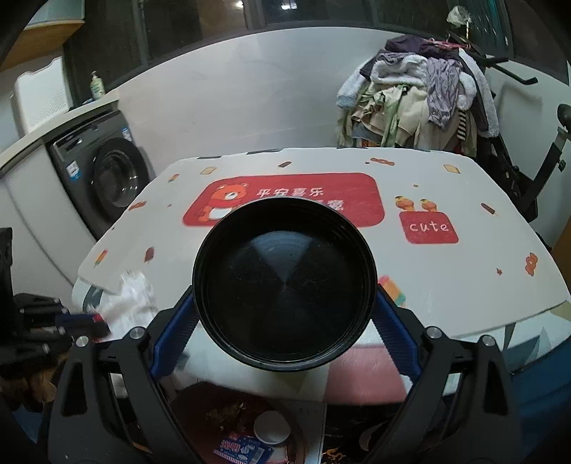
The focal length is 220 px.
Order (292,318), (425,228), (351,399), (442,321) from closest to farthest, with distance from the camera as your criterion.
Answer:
(292,318)
(351,399)
(442,321)
(425,228)

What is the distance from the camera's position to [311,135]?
3.927ft

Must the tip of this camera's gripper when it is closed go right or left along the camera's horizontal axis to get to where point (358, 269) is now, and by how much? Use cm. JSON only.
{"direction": "right", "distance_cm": 3.8}

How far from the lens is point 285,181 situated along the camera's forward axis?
46.1 centimetres

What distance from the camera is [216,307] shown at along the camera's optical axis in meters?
0.109

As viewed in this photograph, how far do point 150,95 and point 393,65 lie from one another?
127.1 centimetres

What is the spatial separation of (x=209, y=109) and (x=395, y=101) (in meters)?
0.955

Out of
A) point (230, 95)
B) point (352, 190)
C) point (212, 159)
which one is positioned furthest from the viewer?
point (230, 95)

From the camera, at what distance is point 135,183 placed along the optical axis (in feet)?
3.468

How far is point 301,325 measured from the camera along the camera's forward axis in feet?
0.346

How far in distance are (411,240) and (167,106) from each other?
4.398 feet

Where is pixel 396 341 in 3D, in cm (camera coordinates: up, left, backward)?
(-4.9, -4.8, -7.7)

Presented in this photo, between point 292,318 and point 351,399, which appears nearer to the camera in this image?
point 292,318

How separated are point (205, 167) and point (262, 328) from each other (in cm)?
59.5

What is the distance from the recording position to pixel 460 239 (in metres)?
0.258

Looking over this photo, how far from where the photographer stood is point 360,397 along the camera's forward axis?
0.509 ft

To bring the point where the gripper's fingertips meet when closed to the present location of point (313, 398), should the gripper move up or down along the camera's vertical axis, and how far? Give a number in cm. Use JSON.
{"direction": "down", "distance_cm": 12.7}

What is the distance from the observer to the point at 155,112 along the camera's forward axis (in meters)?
1.009

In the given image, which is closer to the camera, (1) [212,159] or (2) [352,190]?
(2) [352,190]

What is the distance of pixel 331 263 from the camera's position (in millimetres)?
118

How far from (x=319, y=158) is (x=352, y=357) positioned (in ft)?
1.512

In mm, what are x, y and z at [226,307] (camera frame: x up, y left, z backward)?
(-42, 32, -110)

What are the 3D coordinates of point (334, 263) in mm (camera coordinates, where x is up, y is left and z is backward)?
(-19, -27, -118)

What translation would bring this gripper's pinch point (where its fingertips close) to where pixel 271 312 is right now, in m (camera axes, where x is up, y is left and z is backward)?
(-0.007, 0.009, 0.020)

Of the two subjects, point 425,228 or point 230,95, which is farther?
point 230,95

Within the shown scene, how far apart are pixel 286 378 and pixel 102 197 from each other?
1.099 meters

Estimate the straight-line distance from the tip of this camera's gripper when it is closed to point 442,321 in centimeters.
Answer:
19.2
